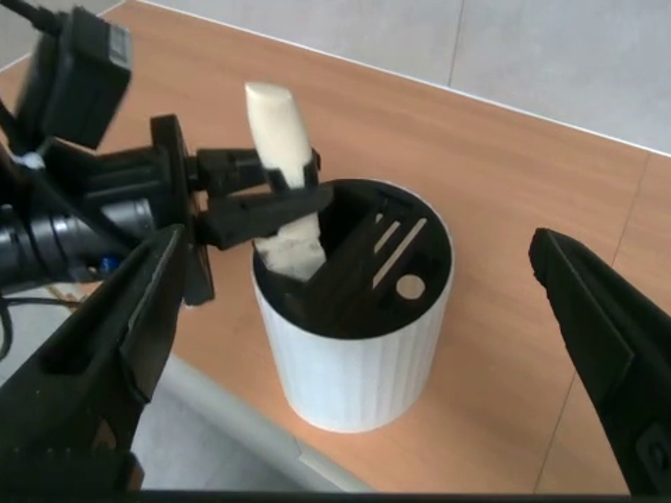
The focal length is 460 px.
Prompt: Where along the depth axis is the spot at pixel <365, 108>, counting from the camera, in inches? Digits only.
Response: 30.7

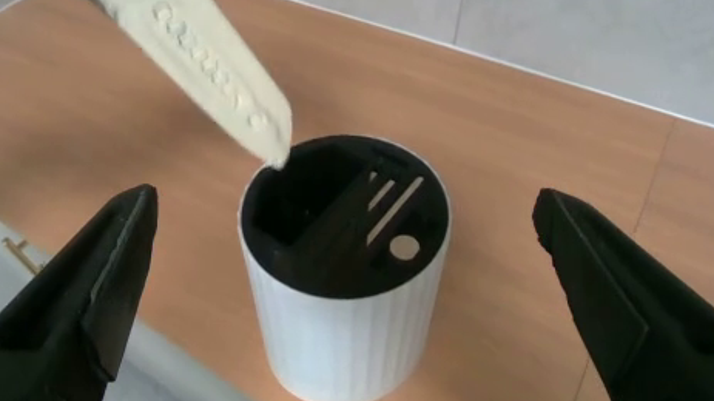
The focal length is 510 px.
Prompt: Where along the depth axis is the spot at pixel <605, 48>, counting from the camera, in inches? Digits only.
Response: 26.6

